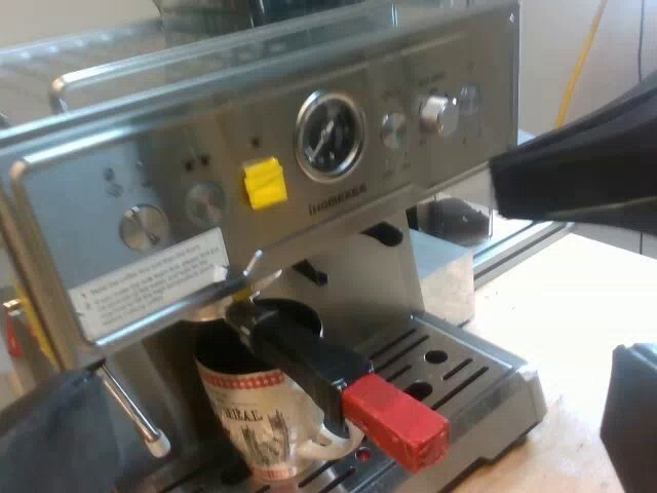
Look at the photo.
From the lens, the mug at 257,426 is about 38.2 centimetres away.
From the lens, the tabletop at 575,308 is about 64.2 centimetres away.
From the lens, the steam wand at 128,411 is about 40.2 centimetres away.
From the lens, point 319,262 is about 50.4 centimetres away.
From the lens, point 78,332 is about 25.4 centimetres away.
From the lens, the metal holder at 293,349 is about 30.3 centimetres away.
